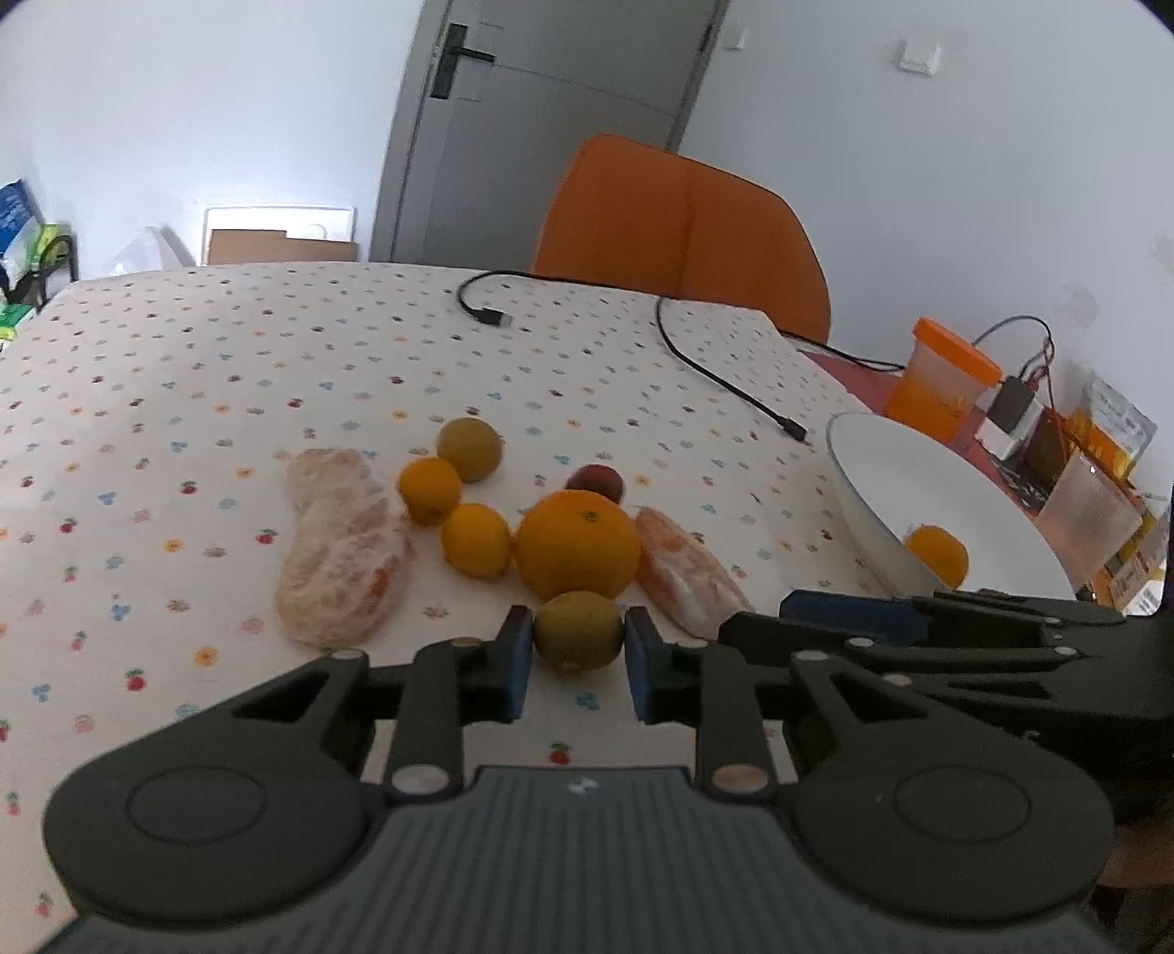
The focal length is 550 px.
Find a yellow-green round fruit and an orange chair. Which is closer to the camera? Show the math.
Yellow-green round fruit: at (578, 632), depth ≈ 13.7 cm
Orange chair: at (682, 234), depth ≈ 68.4 cm
Comparison: 13.7 < 68.4
Closer: yellow-green round fruit
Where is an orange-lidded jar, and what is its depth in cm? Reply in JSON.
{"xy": [938, 377], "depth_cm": 41.0}
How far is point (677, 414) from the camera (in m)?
0.324
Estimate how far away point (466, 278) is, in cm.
41.2
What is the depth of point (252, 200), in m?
1.145
